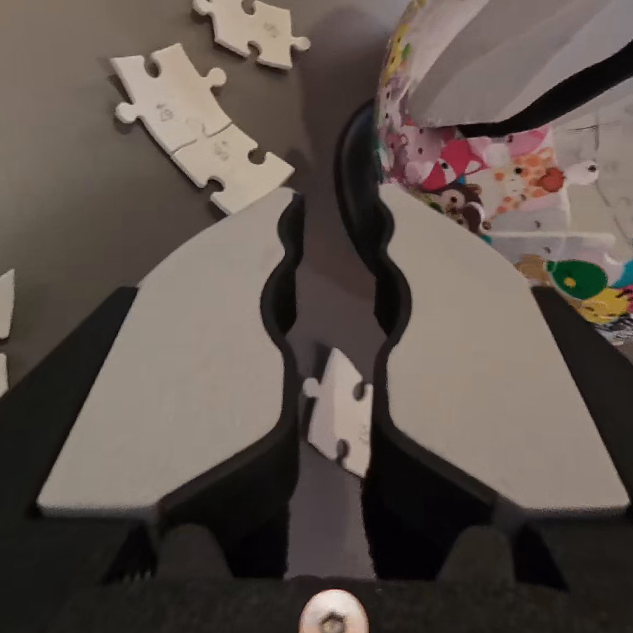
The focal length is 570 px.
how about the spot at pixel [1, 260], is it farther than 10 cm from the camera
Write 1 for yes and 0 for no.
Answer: 1
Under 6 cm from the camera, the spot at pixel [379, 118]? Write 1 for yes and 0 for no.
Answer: 0
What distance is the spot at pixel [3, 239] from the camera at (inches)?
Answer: It's about 5.3 in away.
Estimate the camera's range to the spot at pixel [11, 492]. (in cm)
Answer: Its depth is about 6.9 cm.
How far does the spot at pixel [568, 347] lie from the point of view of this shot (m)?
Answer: Estimated at 0.083 m.
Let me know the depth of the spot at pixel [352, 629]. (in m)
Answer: Its depth is about 0.055 m.
